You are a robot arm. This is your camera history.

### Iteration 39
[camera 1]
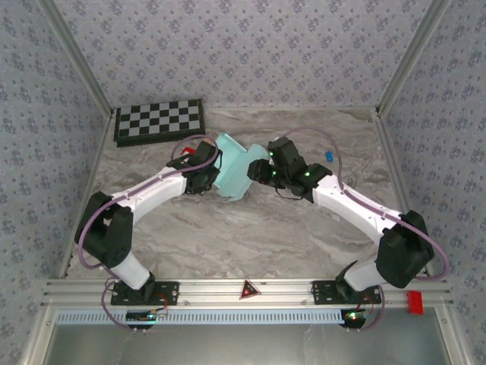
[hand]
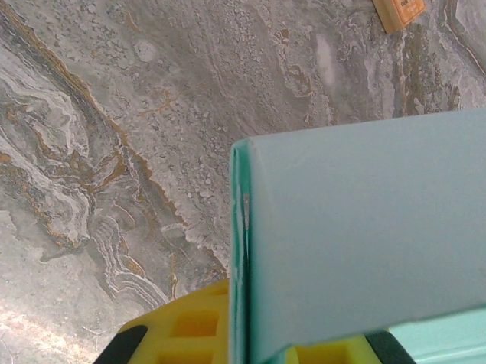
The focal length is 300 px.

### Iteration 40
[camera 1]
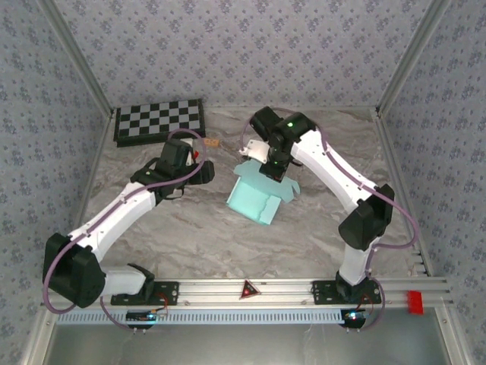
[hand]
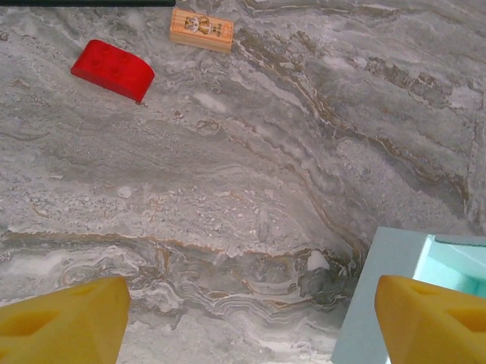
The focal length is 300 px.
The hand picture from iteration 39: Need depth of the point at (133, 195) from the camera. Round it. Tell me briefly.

Looks like 16 centimeters.

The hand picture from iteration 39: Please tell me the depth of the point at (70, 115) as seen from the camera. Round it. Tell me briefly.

It's about 15 centimeters away.

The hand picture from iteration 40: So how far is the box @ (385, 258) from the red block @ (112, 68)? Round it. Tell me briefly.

Best guess: 26 centimeters.

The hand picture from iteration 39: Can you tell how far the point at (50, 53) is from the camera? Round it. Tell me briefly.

Somewhere near 14 centimeters.

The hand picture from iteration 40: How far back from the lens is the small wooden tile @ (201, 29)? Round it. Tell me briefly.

Close to 29 centimeters.

